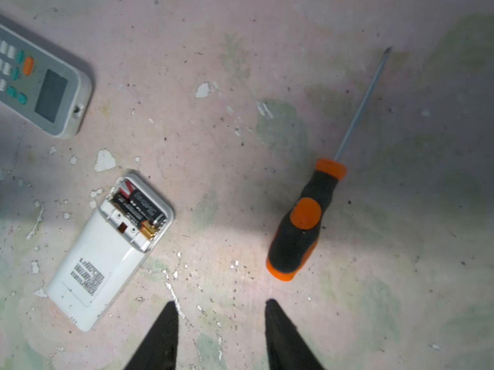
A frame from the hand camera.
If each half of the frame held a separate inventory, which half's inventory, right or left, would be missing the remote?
right
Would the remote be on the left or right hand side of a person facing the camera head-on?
right
